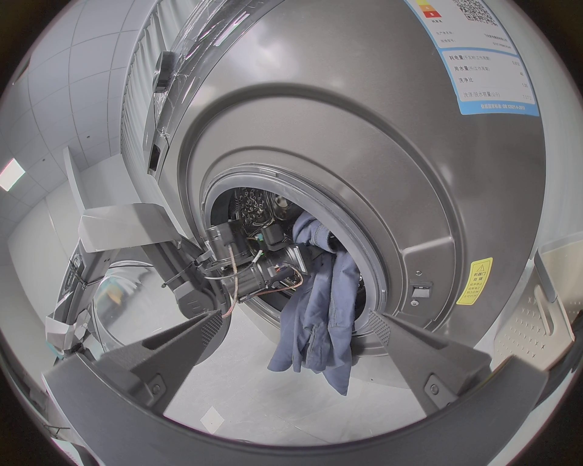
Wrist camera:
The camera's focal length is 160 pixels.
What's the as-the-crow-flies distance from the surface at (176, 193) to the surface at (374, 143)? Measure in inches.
13.6 inches
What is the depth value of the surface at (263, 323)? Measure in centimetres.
43.9 centimetres
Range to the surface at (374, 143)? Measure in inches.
3.3 inches
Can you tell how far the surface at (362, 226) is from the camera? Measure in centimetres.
12.3 centimetres
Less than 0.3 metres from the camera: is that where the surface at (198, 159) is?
Yes
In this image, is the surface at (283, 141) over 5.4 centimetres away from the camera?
Yes
